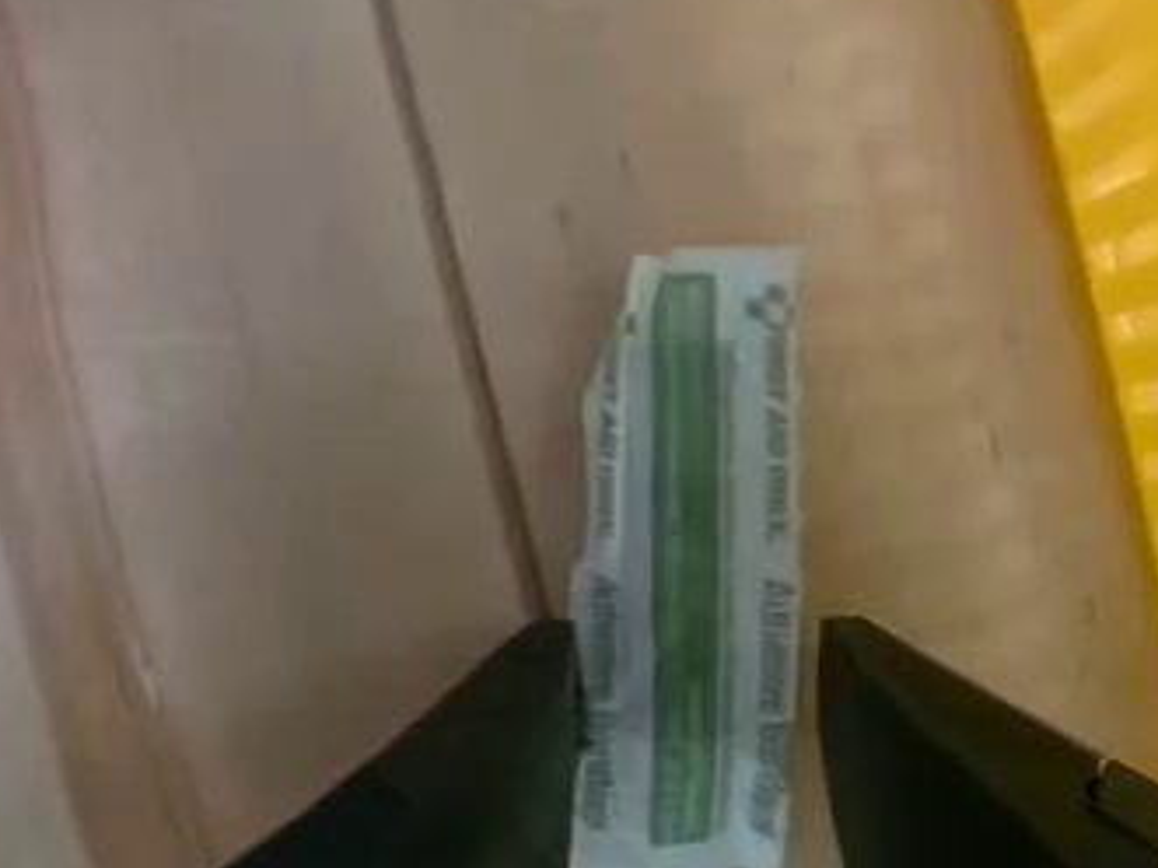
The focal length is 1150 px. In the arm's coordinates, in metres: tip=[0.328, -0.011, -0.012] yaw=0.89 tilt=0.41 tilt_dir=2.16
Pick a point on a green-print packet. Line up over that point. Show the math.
Green-print packet: at (690, 568)
Where the gripper would land: (720, 680)
Error right in the picture ≈ -0.004 m
Error up in the picture ≈ 0.012 m
Picture right, in the arm's axes = (cos(yaw), sin(yaw)) = (cos(0.89), sin(0.89)) = (0.629, 0.777)
Picture up, in the arm's axes = (-sin(yaw), cos(yaw)) = (-0.777, 0.629)
Move = error right * picture right + error up * picture up = -0.004 * (0.629, 0.777) + 0.012 * (-0.777, 0.629) = (-0.012, 0.004) m
Target = tip + move = (0.328, -0.011) + (-0.012, 0.004) = (0.316, -0.007) m
Distance to move = sqrt((-0.012)^2 + 0.004^2) = 0.013 m
Lined up to begin with (within 0.02 m)? 0.013 < 0.02, so yes
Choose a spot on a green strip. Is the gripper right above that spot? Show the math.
Green strip: at (680, 337)
Where the gripper would land: (720, 680)
Error right in the picture ≈ -0.005 m
Error up in the picture ≈ 0.032 m
Picture right, in the arm's axes = (cos(yaw), sin(yaw)) = (cos(0.89), sin(0.89)) = (0.629, 0.777)
Picture up, in the arm's axes = (-sin(yaw), cos(yaw)) = (-0.777, 0.629)
Move = error right * picture right + error up * picture up = -0.005 * (0.629, 0.777) + 0.032 * (-0.777, 0.629) = (-0.028, 0.016) m
Target = tip + move = (0.328, -0.011) + (-0.028, 0.016) = (0.300, 0.005) m
Distance to move = sqrt((-0.028)^2 + 0.016^2) = 0.032 m
Lined up (within 0.02 m)? 0.032 >= 0.02, so no
